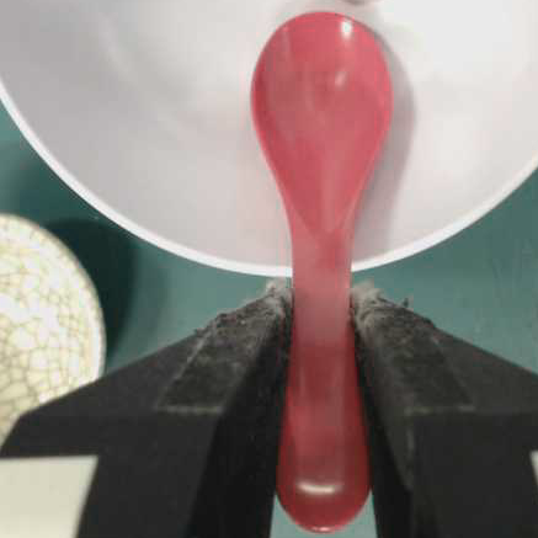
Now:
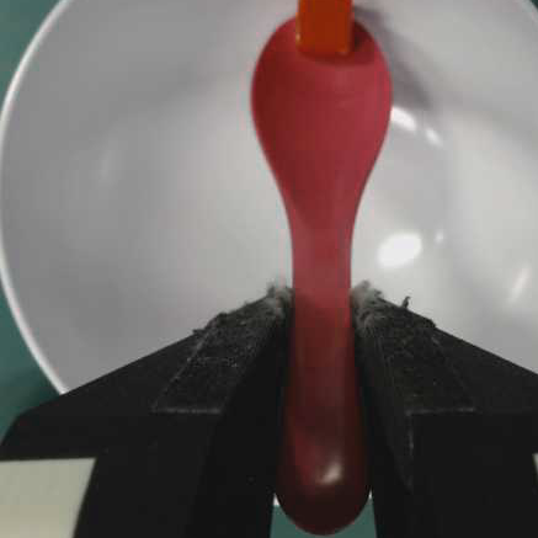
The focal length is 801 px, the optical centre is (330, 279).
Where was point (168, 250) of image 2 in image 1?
[153, 13]
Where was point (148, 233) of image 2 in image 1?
out of view
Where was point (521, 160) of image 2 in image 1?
out of view
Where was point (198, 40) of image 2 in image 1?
out of view
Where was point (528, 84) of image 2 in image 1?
out of view
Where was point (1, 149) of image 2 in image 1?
out of view
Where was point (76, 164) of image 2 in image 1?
out of view
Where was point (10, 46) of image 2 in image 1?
out of view
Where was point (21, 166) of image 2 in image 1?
out of view
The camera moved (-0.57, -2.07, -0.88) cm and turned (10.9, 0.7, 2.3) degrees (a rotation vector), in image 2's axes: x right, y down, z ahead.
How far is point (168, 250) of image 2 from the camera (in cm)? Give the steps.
In image 1: (153, 13)
Lens distortion: small
Without the rotation = (153, 13) rotated by (-10.9, -0.7, -2.3) degrees = (143, 181)
Parallax in y = 181 - 250 = -69 px
Pixels from centre = 181 - 279 = -98 px
Depth = (focal length × move down - pixels from centre × move ahead) / parallax = (801 × (-2.07) - (-98) × (-0.88)) / (-69) = (-1658.07 - 86.24) / (-69) = -1744.31 / (-69) = 25.3 cm
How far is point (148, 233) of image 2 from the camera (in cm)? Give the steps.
In image 1: out of view, so can't triangulate
Estimated depth ≈ 24.5 cm
